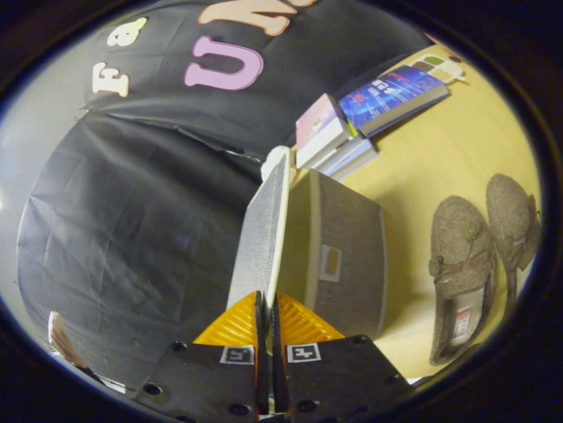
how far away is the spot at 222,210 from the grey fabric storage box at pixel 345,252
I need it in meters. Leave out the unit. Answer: 0.73
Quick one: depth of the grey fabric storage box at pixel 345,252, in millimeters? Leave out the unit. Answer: 209
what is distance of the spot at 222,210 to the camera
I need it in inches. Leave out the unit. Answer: 34
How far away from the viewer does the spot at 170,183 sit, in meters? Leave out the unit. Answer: 0.78
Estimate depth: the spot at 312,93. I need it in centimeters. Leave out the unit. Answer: 62
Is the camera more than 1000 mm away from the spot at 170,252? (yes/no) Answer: No
